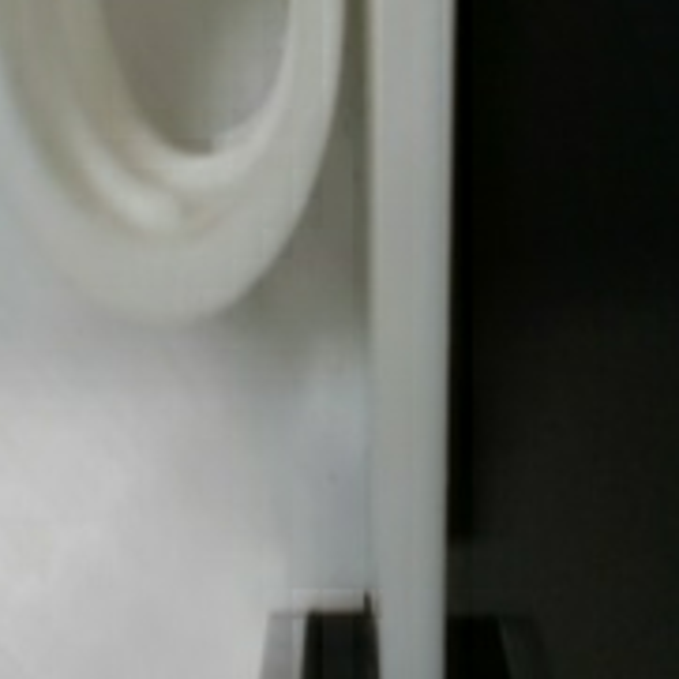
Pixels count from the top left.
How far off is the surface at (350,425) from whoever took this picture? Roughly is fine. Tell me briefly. I'd estimate 10 cm.
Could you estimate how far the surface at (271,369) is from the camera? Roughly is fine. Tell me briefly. I'd say 10 cm.
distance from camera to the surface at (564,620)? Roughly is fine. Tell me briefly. Roughly 10 cm from the viewpoint.
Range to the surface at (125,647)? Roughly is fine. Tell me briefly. 11 cm.
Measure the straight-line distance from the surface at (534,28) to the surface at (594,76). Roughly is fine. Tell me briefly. About 1 cm apart.
